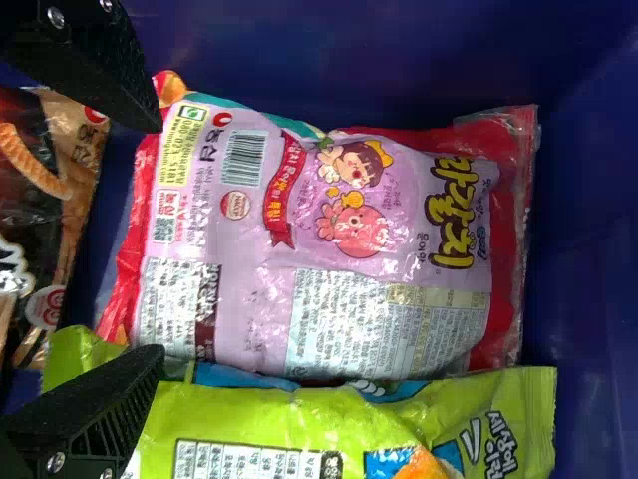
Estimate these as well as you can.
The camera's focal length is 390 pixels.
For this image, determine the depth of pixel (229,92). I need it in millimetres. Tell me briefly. Pixel (229,92) appears at a camera distance of 237 mm.
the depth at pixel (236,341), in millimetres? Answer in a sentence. In this image, the depth of pixel (236,341) is roughly 188 mm.
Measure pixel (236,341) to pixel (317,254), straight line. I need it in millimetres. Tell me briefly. The straight-line distance between pixel (236,341) and pixel (317,254) is 57 mm.
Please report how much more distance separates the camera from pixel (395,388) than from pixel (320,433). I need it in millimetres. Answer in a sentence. Subtracting the depth of pixel (320,433) from that of pixel (395,388) gives 33 mm.
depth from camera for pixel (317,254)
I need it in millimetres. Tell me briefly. Pixel (317,254) has a depth from the camera of 188 mm.
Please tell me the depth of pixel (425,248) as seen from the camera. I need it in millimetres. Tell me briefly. Pixel (425,248) is at a depth of 194 mm.
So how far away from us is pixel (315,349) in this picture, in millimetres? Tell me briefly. The scene depth at pixel (315,349) is 189 mm.
